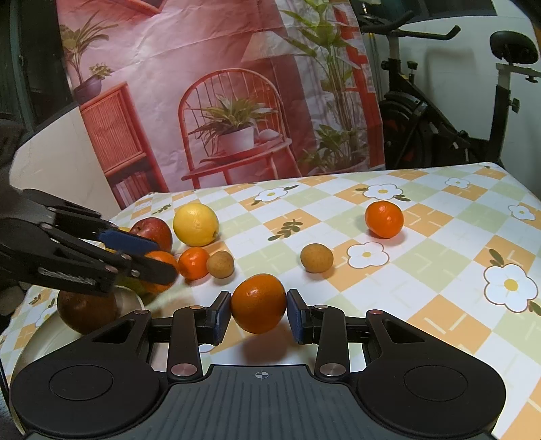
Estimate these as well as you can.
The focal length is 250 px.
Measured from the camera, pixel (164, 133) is 821 mm away.
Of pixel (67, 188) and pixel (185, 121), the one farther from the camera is pixel (67, 188).
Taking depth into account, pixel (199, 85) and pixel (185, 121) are 148 mm apart.
